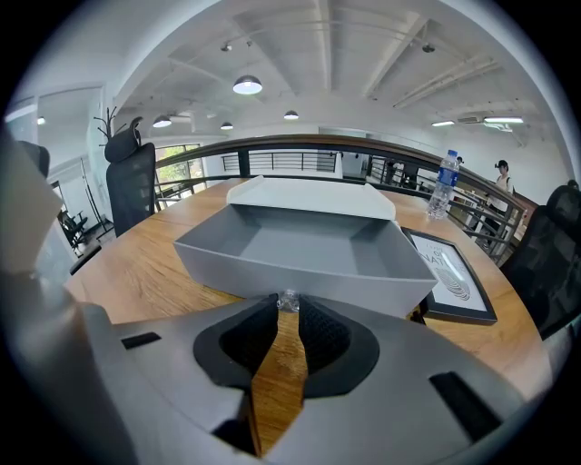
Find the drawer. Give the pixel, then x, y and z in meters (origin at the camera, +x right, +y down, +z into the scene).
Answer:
(299, 258), at (0.010, 0.039, 0.181)

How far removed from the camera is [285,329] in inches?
4.32

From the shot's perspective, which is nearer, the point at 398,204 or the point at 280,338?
the point at 280,338

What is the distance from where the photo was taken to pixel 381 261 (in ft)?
0.548

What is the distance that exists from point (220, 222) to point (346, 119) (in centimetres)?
608.8

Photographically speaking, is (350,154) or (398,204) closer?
(398,204)

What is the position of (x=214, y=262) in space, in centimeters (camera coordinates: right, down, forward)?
(-7.5, 3.3, 12.1)

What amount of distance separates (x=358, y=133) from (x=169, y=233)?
6909 mm

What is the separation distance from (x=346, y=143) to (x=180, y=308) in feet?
2.690

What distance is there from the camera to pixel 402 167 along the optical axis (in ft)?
10.328

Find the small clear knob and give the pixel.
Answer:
(287, 299)

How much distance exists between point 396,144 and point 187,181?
1518mm

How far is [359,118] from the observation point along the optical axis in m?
3.938

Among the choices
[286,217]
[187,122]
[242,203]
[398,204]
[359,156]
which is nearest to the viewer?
[242,203]

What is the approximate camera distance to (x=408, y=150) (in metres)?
0.525

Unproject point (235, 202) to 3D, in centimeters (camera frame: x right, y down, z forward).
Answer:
(-8.5, -4.2, 19.8)

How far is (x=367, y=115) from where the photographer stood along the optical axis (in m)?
3.786

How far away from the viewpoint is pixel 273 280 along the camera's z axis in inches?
4.53

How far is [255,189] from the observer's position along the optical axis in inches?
9.52
